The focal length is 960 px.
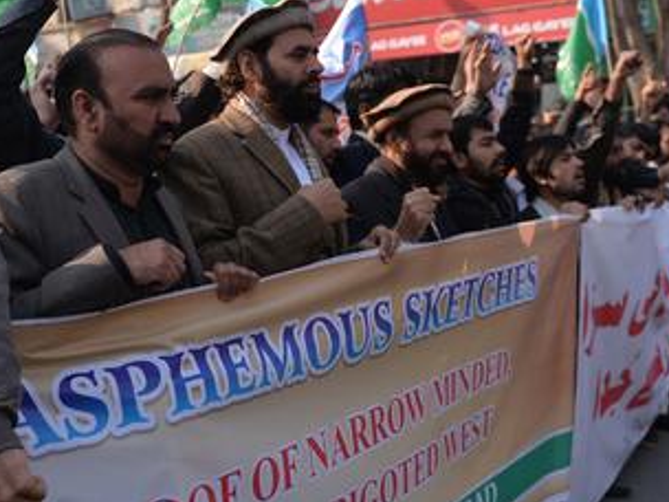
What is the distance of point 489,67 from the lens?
4.41 meters

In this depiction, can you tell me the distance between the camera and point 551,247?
383 cm

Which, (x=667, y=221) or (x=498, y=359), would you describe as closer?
(x=498, y=359)

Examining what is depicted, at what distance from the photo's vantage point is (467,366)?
3.15 meters

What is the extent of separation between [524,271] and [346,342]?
1.27m

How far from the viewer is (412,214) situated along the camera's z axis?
2.80 m

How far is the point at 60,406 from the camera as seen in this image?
1.82 m

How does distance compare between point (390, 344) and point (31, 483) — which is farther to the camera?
point (390, 344)

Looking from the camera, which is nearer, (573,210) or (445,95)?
(445,95)

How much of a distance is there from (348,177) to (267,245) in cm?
206

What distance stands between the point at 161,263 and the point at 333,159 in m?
2.19

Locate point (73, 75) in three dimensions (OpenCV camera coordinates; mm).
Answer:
(-622, -417, 2259)

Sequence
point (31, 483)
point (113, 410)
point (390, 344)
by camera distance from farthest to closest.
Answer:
point (390, 344), point (113, 410), point (31, 483)

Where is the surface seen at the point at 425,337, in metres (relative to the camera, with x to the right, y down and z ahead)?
(0.27, 0.26, 2.89)

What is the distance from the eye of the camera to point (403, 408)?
2750mm

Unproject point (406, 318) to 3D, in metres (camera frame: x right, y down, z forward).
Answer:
(0.20, 0.19, 2.79)

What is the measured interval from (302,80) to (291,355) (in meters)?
1.03

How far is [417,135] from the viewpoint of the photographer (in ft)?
11.0

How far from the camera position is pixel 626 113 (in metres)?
13.3

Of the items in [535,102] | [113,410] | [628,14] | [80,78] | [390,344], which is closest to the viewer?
[113,410]

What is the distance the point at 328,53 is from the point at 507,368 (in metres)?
4.53

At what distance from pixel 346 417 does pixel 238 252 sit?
0.51 metres

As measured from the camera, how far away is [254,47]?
119 inches
